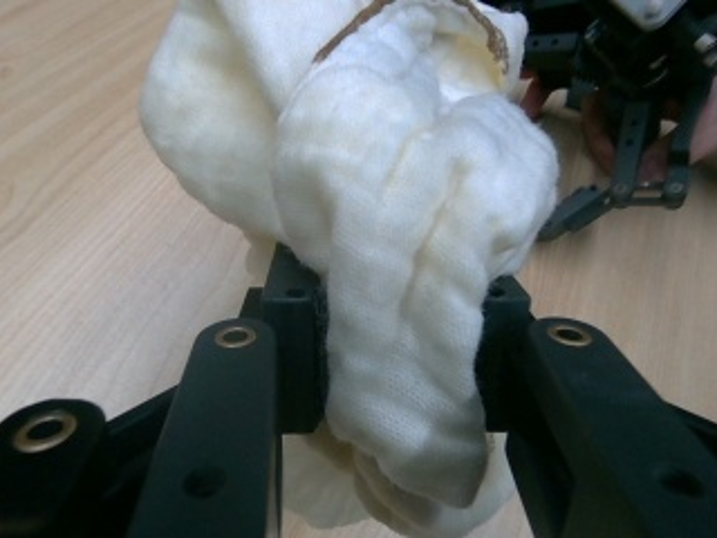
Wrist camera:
Point (550, 362) lies at roughly 7.1 cm from the camera.
The cloth at pixel (393, 211) sits 7.6 cm from the camera.
Depth-wise, of point (666, 193) and point (579, 108), the nearer is point (666, 193).
Seen from the camera, point (61, 234) lies at a depth of 22.0 cm.
A string stretched from the cloth at pixel (393, 211) to point (169, 337) would measure 16.0 cm.
Measured from the camera, point (169, 337) is 20.5 cm away.
